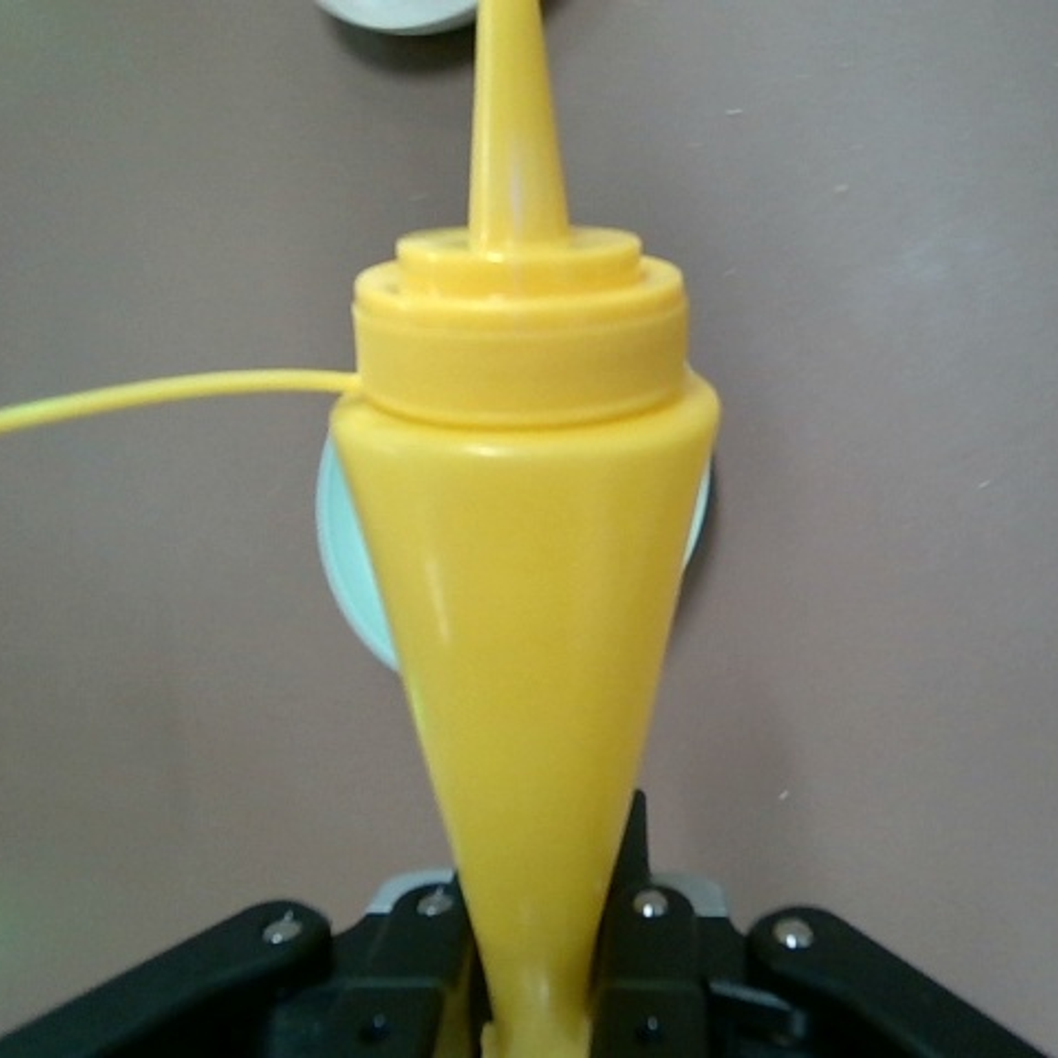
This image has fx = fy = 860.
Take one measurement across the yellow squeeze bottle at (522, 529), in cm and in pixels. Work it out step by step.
True size ≈ 3.4 cm
Edges: (353, 499), (680, 558)
Size in the image = √((680 − 353)² + (558 − 499)²) = 332 px
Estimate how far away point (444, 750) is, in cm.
9.0
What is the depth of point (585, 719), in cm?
8.8
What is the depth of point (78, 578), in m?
0.510
